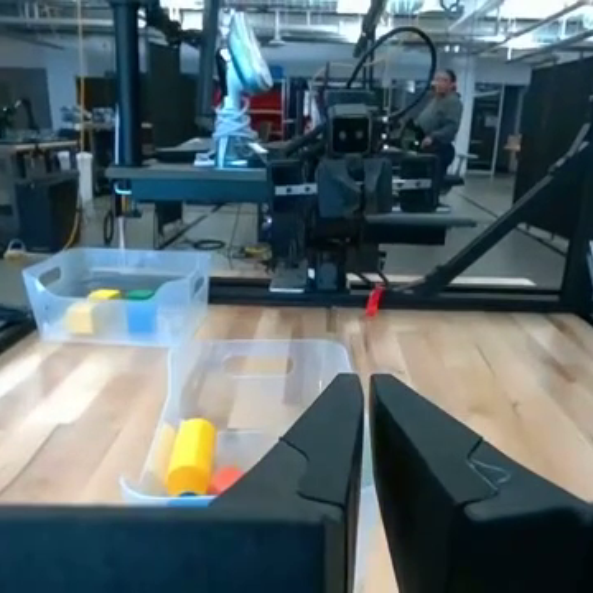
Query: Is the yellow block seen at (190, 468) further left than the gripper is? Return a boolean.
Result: true
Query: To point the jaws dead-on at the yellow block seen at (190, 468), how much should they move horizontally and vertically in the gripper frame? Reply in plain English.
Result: Aligning the claw with the yellow block seen at (190, 468) in the end effector's frame takes 3.8in left and 6.6in down.
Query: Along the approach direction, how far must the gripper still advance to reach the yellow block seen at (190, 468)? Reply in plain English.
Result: The along-axis distance from the fingertips to the yellow block seen at (190, 468) works out to 7.8in.
